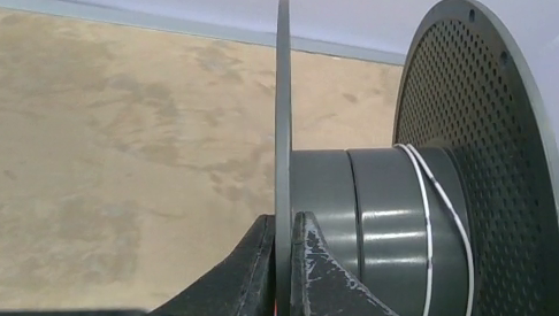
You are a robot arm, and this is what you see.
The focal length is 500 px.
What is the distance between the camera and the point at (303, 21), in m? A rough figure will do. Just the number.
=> 0.71
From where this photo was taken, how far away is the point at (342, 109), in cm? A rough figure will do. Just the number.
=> 69
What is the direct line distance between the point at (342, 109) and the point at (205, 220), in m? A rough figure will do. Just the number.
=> 0.26
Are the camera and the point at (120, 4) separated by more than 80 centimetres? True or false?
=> False
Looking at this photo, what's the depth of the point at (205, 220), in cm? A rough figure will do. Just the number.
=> 53
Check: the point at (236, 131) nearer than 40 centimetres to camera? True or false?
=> False
